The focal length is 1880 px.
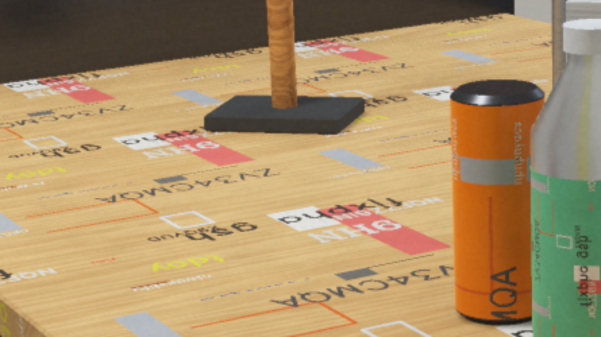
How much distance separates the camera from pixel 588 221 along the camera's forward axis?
0.956 metres

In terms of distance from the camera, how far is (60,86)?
1798 millimetres

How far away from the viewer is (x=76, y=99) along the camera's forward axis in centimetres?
173.9

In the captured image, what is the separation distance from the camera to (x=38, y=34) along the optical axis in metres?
1.831

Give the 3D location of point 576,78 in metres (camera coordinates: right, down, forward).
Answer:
(0.140, -0.045, 0.957)

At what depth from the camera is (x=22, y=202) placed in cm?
138.5

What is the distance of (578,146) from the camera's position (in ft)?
3.109

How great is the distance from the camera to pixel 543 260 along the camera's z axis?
0.977m

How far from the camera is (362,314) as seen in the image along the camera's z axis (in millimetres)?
1101

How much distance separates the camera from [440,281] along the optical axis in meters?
1.157
